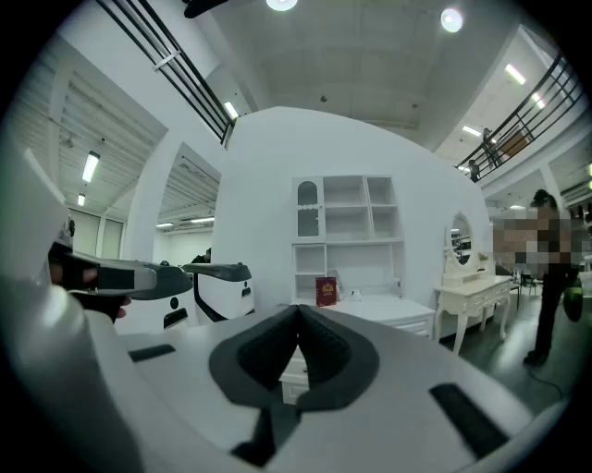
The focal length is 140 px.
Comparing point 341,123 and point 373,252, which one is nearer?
point 373,252

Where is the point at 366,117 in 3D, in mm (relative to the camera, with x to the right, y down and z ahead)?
(2303, -4032, 3624)

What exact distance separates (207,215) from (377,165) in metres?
4.018

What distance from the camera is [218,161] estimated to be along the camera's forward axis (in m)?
1.867

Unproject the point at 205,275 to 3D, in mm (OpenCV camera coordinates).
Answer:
(-697, 298, 912)

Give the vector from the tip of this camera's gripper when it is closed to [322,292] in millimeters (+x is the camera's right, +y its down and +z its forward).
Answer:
(192, 395, 948)

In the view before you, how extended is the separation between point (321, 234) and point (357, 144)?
1.390 m

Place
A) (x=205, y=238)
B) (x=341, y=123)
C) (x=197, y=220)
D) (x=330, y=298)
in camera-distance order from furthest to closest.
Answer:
(x=205, y=238) > (x=197, y=220) > (x=341, y=123) > (x=330, y=298)

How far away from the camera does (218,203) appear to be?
5.934ft

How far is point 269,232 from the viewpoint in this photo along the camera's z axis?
1.583m

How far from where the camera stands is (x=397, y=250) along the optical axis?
3.910 feet

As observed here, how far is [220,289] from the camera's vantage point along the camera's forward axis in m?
0.914

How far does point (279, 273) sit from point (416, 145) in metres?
2.577

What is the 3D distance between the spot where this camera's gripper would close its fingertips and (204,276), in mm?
1091

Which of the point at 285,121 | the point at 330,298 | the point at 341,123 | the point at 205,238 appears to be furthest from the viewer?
the point at 205,238

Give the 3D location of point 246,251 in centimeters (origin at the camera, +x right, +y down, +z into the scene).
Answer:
(-62.4, 18.7, 159.7)

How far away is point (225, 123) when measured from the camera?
2066mm

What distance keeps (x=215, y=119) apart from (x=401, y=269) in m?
3.534

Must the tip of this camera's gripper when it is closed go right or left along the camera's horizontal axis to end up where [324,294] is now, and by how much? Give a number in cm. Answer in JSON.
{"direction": "right", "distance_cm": 20.8}

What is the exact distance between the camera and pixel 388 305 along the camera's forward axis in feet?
3.013

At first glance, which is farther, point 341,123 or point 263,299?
point 341,123

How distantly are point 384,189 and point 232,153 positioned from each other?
2251 millimetres

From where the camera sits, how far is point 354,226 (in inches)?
55.44

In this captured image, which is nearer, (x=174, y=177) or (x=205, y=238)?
(x=174, y=177)

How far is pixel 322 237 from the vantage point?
1187 mm

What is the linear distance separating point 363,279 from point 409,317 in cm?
66.1

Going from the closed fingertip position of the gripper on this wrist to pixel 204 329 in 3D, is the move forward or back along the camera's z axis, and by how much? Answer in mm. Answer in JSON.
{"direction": "back", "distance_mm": 48}
